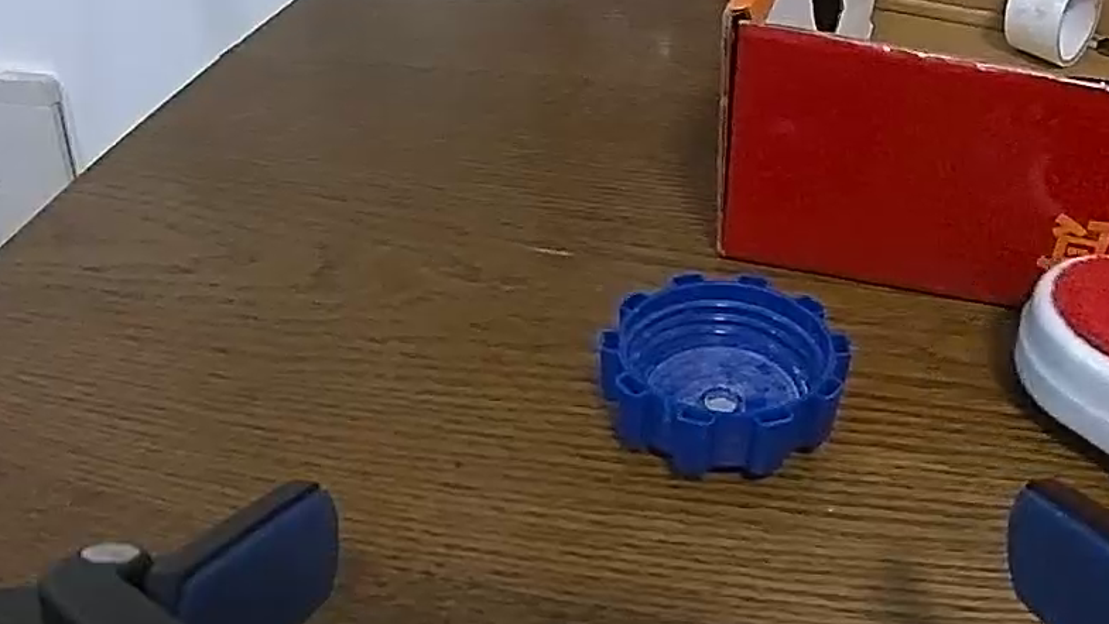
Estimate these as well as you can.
In this image, would the red cardboard box at (889, 144) be right or left of the blue cap at (716, 373)? Right
Is the blue cap at (716, 373) wider than what fits between fingers that open to 1 inch? Answer yes or no. Yes
vertically in the picture, does the blue cap at (716, 373) go down or up to reach the red cardboard box at (889, 144)? Up
